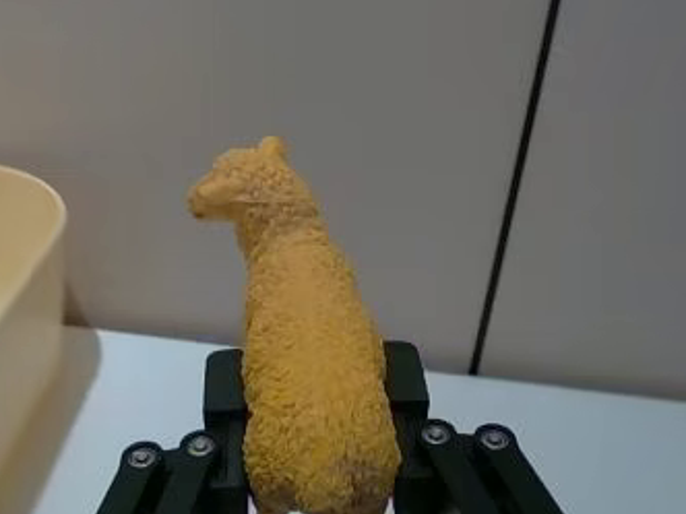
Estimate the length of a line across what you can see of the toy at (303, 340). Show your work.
Physical size ≈ 2.7 cm
Edge pixels: (244, 353), (375, 326)
Apparent size = √((375 - 244)² + (353 - 326)²) = 134 px
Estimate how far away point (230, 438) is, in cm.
15.4
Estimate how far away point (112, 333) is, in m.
0.384
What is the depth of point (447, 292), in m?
0.360
